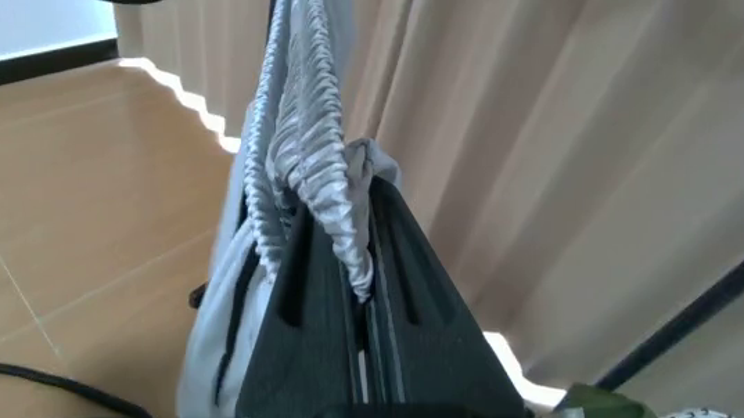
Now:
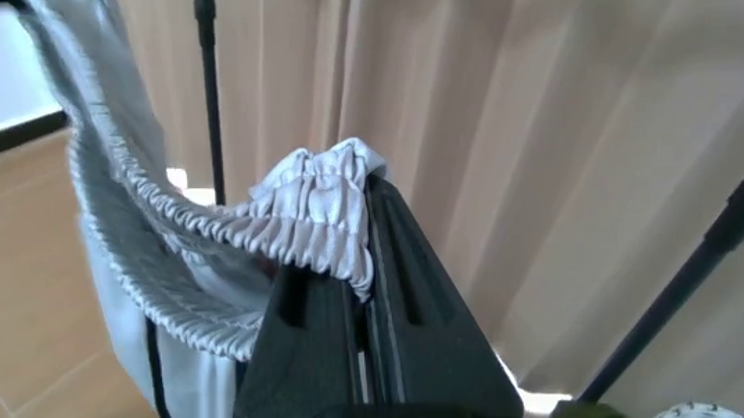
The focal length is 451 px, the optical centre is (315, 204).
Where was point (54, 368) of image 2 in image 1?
[80, 285]
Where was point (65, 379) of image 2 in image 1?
[89, 297]
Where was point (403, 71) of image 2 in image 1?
[467, 41]
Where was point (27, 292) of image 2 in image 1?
[60, 211]
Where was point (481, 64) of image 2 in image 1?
[551, 43]
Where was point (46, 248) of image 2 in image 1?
[82, 172]
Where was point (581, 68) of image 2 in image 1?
[656, 60]
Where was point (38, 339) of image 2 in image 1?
[67, 256]
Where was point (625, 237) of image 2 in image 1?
[665, 241]
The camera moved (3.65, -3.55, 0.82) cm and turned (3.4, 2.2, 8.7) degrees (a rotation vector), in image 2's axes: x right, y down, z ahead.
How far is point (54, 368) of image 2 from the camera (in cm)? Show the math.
In image 1: (80, 285)
Lens distortion: small
Without the rotation = (80, 285) rotated by (-3.4, -2.2, -8.7) degrees = (72, 352)
Parallax in x = 72 - 54 = 18 px
Pixels from centre = 72 - 315 = -243 px
Depth = (focal length * move right - pixels from centre * move ahead) / parallax = (451 * 3.65 - (-243) * 0.82) / 18 = (1646.15 - (-199.26)) / 18 = 1845.41 / 18 = 102.5 cm
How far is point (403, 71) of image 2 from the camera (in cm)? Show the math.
In image 1: (467, 41)
Lens distortion: small
Without the rotation = (467, 41) rotated by (-3.4, -2.2, -8.7) degrees = (422, 53)
Parallax in x = 422 - 403 = 19 px
Pixels from centre = 422 - 315 = 107 px
Depth = (focal length * move right - pixels from centre * move ahead) / parallax = (451 * 3.65 - 107 * 0.82) / 19 = (1646.15 - 87.74) / 19 = 1558.41 / 19 = 82.0 cm
